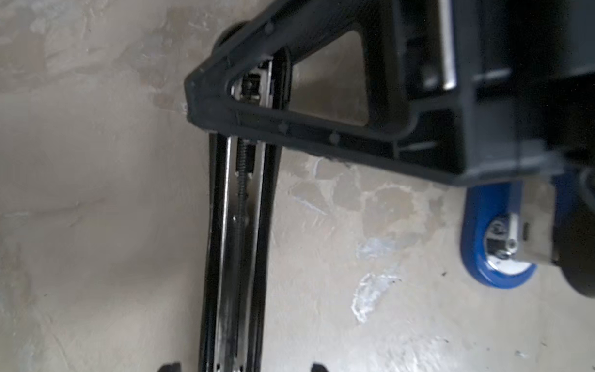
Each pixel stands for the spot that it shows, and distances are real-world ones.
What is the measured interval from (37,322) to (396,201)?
0.592ft

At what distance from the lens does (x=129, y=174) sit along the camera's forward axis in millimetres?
143

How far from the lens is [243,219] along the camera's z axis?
12.8 centimetres

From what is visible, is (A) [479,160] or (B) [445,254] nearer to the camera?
(A) [479,160]

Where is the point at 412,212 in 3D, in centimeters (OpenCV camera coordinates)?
(5.6, 1.3, 17.8)

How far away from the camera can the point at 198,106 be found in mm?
100

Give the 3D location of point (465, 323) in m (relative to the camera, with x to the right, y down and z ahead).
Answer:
(0.083, 0.066, 0.181)

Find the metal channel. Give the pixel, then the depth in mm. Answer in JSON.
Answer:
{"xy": [239, 244], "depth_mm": 128}

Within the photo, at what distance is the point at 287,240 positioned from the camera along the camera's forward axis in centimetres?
16.0

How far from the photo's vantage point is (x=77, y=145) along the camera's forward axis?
13.8 centimetres

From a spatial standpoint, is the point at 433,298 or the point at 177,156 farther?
the point at 433,298

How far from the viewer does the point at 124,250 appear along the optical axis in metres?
0.141

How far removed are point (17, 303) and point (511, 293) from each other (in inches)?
9.58

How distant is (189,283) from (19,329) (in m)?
0.079

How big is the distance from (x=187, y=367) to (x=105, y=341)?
40 millimetres

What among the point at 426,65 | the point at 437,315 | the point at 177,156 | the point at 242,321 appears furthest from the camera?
the point at 437,315

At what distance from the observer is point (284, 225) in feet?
0.527

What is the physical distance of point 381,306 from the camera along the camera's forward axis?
0.170 meters
